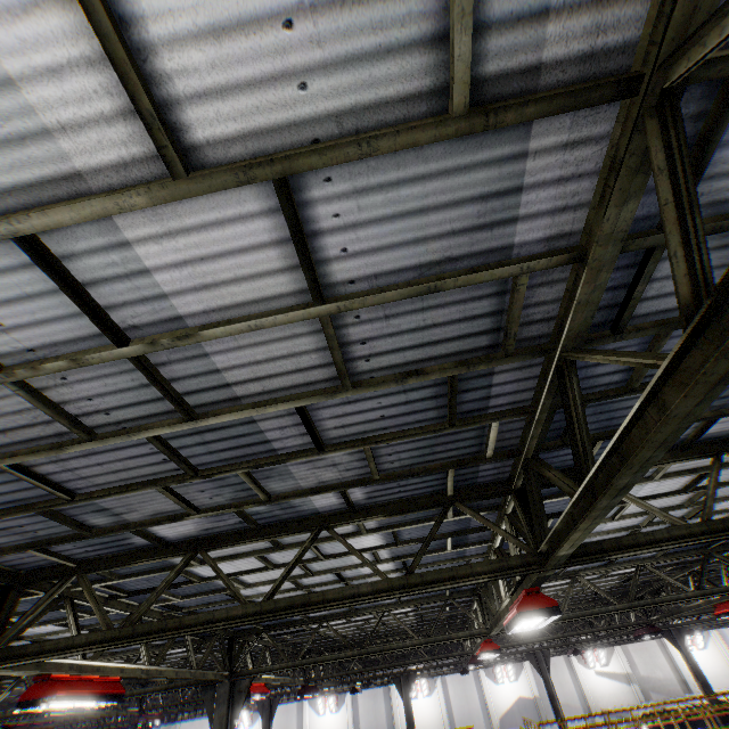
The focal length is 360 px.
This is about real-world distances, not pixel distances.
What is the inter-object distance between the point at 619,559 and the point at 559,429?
9263 millimetres

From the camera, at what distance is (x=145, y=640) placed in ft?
15.3

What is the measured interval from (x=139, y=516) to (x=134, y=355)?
3136mm

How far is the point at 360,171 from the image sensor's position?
6.49 feet

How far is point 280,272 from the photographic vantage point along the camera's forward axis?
2369mm

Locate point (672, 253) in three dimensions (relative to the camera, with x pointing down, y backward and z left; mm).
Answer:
(-541, -1776, -1502)

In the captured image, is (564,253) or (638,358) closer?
(638,358)

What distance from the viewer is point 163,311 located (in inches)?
97.4

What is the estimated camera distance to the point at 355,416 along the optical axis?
3.65 metres

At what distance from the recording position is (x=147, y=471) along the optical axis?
154 inches

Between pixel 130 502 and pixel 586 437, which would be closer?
pixel 586 437

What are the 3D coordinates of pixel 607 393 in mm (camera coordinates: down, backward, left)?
(305, -3832, -2557)

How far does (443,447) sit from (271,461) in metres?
1.99

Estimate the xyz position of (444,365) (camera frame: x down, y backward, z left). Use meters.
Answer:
(0.01, -3.22, -0.71)

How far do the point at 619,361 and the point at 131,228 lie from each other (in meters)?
3.11

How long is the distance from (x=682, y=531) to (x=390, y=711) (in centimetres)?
3898

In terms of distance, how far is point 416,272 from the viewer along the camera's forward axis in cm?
250

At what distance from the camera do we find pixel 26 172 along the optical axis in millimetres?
1793

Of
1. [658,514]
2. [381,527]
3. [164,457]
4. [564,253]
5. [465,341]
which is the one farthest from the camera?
[381,527]

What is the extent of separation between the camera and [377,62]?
1649mm

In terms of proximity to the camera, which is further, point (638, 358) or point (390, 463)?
point (390, 463)

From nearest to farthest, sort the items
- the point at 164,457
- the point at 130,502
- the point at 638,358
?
the point at 638,358 < the point at 164,457 < the point at 130,502

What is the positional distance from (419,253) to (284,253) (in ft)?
2.86
